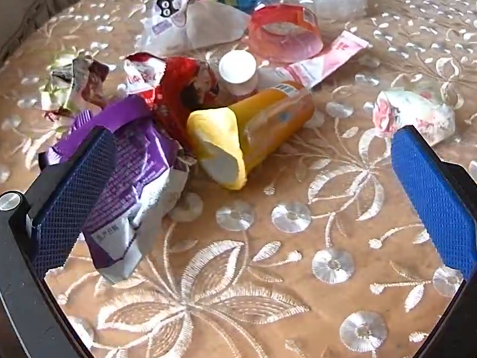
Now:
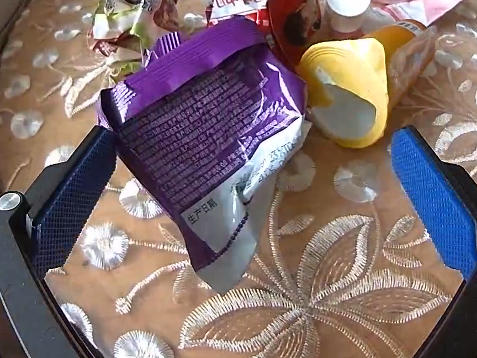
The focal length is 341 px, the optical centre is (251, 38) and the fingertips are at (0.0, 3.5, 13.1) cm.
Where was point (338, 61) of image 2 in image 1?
[207, 125]
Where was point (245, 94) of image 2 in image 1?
[134, 153]
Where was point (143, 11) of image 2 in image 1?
[72, 90]
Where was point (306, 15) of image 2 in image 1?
[198, 86]
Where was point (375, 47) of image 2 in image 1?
[227, 115]
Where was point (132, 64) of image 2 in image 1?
[70, 129]
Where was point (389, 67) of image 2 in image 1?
[243, 129]
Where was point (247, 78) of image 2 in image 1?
[136, 142]
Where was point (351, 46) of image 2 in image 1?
[212, 114]
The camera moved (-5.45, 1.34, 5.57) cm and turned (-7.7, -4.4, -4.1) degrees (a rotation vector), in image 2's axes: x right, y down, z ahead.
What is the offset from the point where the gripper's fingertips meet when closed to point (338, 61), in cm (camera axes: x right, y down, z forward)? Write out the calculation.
In image 1: (207, 125)
Lens distortion: small
Corrected for the turn = (207, 125) rotated by (7.7, 4.4, 4.1) degrees = (230, 75)
Parallax in x = 230 - 338 = -108 px
Pixels from centre = 230 - 251 = -21 px
Depth = (focal length · move right - pixels from centre · move ahead) / parallax = (341 · (-5.45) - (-21) · 5.57) / (-108) = (-1858.45 - (-116.97)) / (-108) = -1741.48 / (-108) = 16.1 cm
Right of the camera = (x - centre x) · depth / focal length = (338 - 251) · 16.1 / 341 = 4.1 cm
Down from the camera = (y - centre y) · depth / focal length = (61 - 38) · 16.1 / 341 = 1.1 cm
From the fingertips = (right, down, depth) - fingertips = (4.1, 1.1, 16.1) - (0.0, 3.5, 13.1) = (4.1, -2.4, 3.0) cm
If I closed now, would that point be between the fingertips? no
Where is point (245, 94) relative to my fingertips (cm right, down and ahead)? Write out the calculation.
In image 1: (134, 153)
Lens distortion: too large to triangulate
Depth ≈ 13.7 cm
Right of the camera = (x - centre x) · depth / focal length = (245 - 251) · 13.7 / 341 = -0.2 cm
Down from the camera = (y - centre y) · depth / focal length = (94 - 38) · 13.7 / 341 = 2.2 cm
From the fingertips = (right, down, depth) - fingertips = (-0.2, 2.2, 13.7) - (0.0, 3.5, 13.1) = (-0.2, -1.3, 0.6) cm
If I closed now, would that point be between the fingertips? maybe
